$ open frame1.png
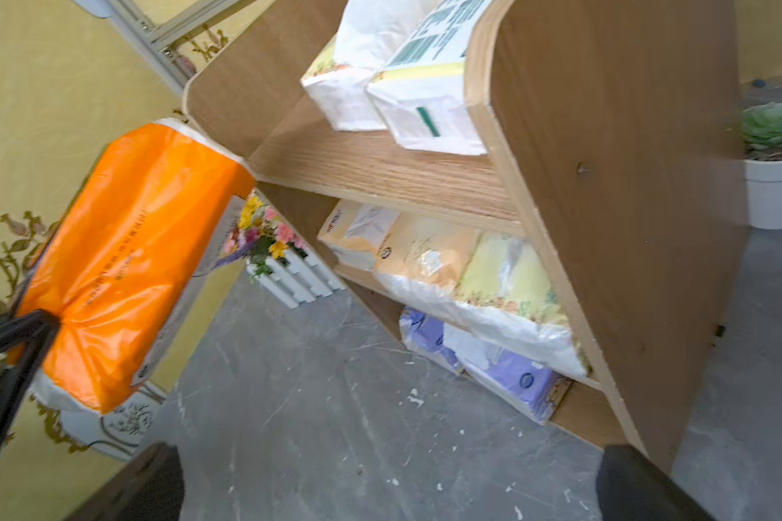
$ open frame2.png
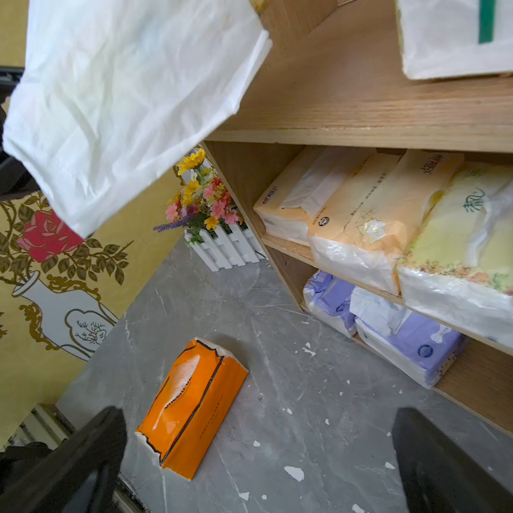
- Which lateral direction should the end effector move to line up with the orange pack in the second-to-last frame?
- Left
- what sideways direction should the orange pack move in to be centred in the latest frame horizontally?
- Right
